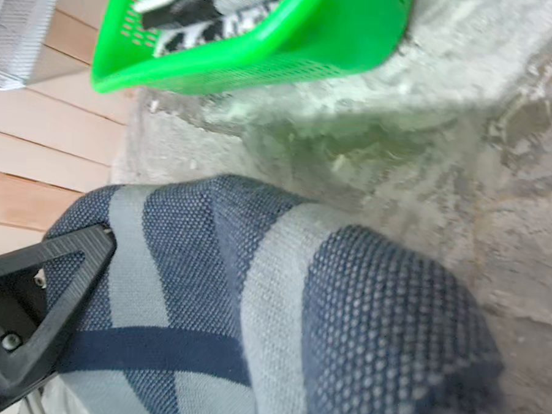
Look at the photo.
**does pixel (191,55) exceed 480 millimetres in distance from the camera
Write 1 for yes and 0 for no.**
0

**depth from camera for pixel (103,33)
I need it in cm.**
46.0 centimetres.

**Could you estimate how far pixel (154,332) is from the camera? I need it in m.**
0.227 metres.

